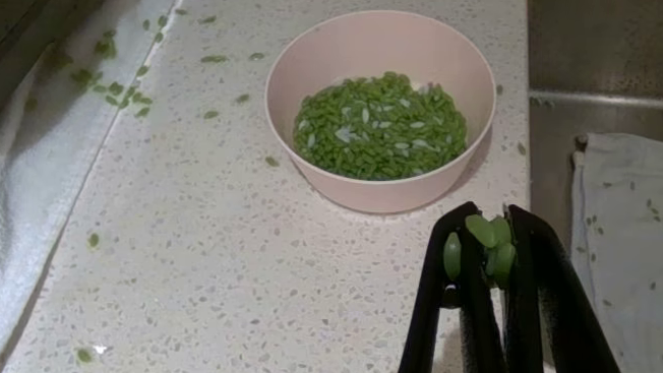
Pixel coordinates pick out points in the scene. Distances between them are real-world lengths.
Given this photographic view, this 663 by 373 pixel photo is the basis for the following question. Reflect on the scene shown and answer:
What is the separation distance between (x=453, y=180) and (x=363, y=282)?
68mm

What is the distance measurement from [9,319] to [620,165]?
490 millimetres

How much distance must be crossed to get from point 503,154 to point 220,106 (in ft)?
0.545

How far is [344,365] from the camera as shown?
298 millimetres

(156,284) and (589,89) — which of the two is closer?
(156,284)

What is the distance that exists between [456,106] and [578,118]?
29.7cm

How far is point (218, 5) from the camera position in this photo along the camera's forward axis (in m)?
0.453

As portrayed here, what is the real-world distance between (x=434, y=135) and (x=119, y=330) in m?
0.185

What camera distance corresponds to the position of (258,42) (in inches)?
16.94

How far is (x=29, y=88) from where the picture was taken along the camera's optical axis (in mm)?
389

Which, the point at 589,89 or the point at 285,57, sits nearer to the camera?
the point at 285,57

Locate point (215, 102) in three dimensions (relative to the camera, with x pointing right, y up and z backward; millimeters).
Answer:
(-65, 48, -404)

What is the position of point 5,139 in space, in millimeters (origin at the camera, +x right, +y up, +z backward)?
(-166, 23, -374)

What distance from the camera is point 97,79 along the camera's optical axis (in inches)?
16.34

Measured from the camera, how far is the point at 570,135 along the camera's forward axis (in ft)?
1.986

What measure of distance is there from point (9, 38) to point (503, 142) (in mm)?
247

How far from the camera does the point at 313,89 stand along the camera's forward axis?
0.377 metres

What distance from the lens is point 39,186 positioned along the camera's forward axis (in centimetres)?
37.2

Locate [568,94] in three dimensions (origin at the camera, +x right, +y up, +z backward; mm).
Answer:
(233, 91, -626)

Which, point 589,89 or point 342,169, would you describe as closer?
point 342,169

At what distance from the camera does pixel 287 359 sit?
0.996 ft
